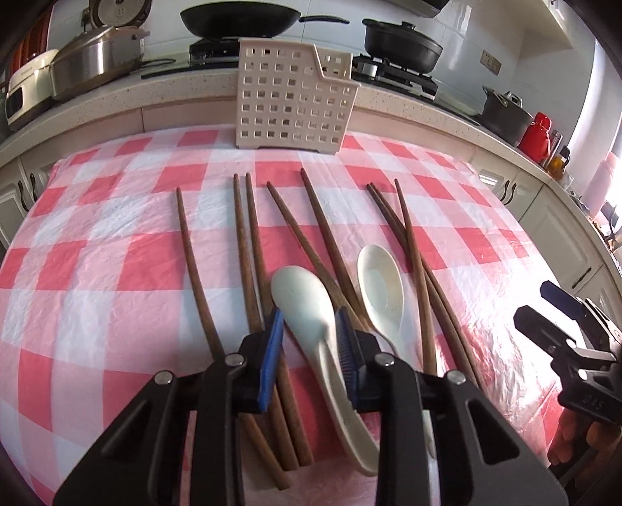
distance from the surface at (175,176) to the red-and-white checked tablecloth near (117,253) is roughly 11.5 cm
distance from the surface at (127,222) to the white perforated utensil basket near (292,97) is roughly 22.5 cm
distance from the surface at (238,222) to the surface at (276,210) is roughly 3.8 cm
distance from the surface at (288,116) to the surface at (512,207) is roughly 95.5 cm
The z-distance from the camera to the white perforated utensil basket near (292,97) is 23.9 cm.
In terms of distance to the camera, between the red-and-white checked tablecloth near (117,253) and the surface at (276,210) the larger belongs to the surface at (276,210).
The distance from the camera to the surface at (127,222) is 17.2 cm.
